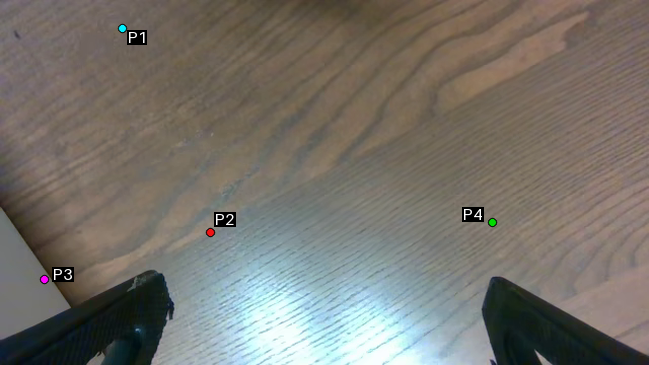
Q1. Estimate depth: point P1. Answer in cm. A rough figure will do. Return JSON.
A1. {"value_cm": 22}

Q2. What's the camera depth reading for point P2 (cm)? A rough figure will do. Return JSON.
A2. {"value_cm": 24}

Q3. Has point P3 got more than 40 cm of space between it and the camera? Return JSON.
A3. {"value": false}

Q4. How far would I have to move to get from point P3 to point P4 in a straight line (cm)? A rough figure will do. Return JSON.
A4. {"value_cm": 34}

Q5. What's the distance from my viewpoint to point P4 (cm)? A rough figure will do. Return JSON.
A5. {"value_cm": 25}

